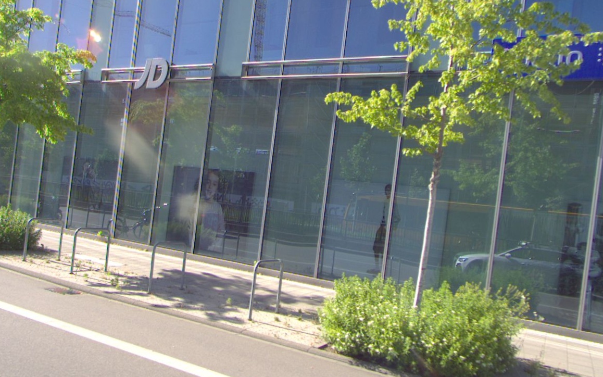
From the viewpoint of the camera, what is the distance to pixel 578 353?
818 cm

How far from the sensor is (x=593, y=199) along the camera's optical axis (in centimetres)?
932

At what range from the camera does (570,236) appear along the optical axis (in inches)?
374

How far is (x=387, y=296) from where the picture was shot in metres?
7.03

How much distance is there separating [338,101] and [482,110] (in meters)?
1.82

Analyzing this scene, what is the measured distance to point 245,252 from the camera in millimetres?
19807

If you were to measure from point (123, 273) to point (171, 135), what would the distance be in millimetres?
5919

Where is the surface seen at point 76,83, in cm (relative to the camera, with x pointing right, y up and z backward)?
(-700, 315, -1548)

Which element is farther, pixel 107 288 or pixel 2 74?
pixel 2 74

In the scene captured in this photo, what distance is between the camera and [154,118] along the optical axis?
56.7ft

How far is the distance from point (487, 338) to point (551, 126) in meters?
5.34

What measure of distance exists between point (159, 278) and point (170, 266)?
1.70m

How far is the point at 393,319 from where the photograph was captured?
6189mm

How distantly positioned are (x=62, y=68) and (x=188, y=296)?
24.3 feet

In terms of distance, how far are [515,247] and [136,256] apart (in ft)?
28.2

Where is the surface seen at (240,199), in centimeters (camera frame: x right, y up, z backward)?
(-906, -150, -7506)

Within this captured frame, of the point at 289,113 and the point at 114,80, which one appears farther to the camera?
the point at 114,80

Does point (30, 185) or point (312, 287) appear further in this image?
point (30, 185)

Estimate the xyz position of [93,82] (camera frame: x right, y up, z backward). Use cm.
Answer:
(-632, 309, -1521)

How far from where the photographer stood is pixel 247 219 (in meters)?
35.7

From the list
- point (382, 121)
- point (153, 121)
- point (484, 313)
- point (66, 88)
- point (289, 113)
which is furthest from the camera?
point (153, 121)

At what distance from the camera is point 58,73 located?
41.9ft

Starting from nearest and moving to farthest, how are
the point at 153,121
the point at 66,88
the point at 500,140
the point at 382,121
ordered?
the point at 382,121
the point at 500,140
the point at 66,88
the point at 153,121
